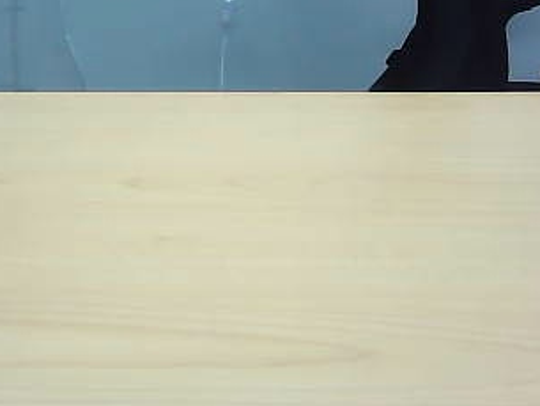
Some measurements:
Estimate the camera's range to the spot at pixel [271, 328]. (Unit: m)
It's about 0.415m away.
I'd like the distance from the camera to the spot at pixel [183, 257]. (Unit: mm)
472mm or so.
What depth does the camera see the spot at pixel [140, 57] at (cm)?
Around 186.5cm.
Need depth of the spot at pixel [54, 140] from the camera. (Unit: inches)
I'd estimate 24.4in.
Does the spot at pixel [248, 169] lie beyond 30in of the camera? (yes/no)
no
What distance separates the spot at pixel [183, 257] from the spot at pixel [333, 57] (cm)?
Somewhere around 146.5cm.
